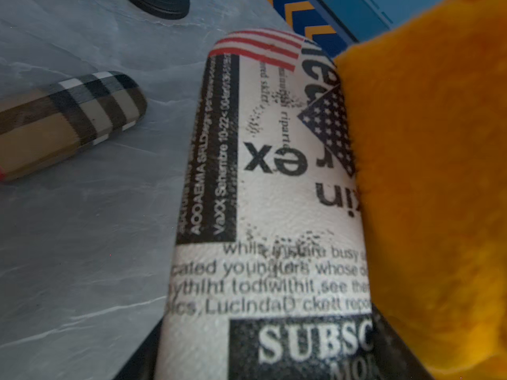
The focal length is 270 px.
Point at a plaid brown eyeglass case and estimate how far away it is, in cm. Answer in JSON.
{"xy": [46, 127], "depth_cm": 23.4}
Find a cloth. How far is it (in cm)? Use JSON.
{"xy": [499, 154], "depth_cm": 6.6}
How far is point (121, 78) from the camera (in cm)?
29.7
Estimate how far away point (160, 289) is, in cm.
25.1
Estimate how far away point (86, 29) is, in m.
0.348
